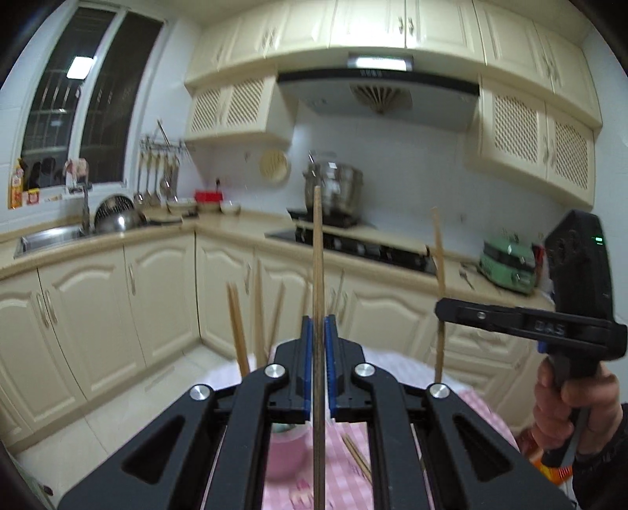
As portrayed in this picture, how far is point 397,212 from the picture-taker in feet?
4.288

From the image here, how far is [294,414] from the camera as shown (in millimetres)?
66

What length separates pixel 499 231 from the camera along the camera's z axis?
1.077 metres

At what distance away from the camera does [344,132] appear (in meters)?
1.312

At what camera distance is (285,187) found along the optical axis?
1.546 m

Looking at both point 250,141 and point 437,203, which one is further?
point 250,141

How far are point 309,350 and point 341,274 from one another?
0.812m

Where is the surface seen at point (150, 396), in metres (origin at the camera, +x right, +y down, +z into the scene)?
(-0.838, 0.676, 0.870)

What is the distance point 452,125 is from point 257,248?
1204 mm

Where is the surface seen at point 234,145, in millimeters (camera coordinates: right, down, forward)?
(-621, -887, 1601)

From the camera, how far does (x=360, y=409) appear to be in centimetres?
6.5

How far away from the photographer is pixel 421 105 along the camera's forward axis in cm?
90.4

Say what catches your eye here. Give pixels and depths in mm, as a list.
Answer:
- chopstick (318, 275): 146 mm

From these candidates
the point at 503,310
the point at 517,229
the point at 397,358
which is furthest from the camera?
the point at 517,229

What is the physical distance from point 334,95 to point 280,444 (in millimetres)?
1352

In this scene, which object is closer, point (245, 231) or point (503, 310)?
point (503, 310)

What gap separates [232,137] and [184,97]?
581mm

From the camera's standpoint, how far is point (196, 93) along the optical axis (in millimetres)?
1306
